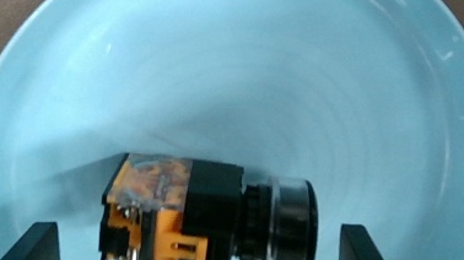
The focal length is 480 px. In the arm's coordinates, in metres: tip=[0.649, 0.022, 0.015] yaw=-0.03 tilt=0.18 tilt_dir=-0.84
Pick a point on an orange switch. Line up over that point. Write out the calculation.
Orange switch: at (201, 218)
Where the gripper would land: (198, 249)
Gap right in the image ≈ 0.000 m
Gap up in the image ≈ 0.022 m
Image right, in the arm's axes = (cos(yaw), sin(yaw)) = (cos(-0.03), sin(-0.03)) = (1.000, -0.030)
Image up, in the arm's axes = (-sin(yaw), cos(yaw)) = (0.030, 1.000)
Move = gap right × image right + gap up × image up = 0.000 × (1.000, -0.030) + 0.022 × (0.030, 1.000) = (0.001, 0.022) m
Goal = tip + move = (0.649, 0.022) + (0.001, 0.022) = (0.650, 0.044) m
Distance to move = √(0.001² + 0.022²) = 0.022 m
Lined up before the move (within 0.02 m)? 0.022 ≥ 0.02, so no
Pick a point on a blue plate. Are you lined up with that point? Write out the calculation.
Blue plate: at (323, 53)
Where the gripper would land: (198, 249)
Gap right in the image ≈ 0.047 m
Gap up in the image ≈ 0.065 m
Image right, in the arm's axes = (cos(yaw), sin(yaw)) = (cos(-0.03), sin(-0.03)) = (1.000, -0.030)
Image up, in the arm's axes = (-sin(yaw), cos(yaw)) = (0.030, 1.000)
Move = gap right × image right + gap up × image up = 0.047 × (1.000, -0.030) + 0.065 × (0.030, 1.000) = (0.049, 0.064) m
Goal = tip + move = (0.649, 0.022) + (0.049, 0.064) = (0.698, 0.086) m
Distance to move = √(0.049² + 0.064²) = 0.081 m
Lined up (within 0.02 m)? 0.081 ≥ 0.02, so no
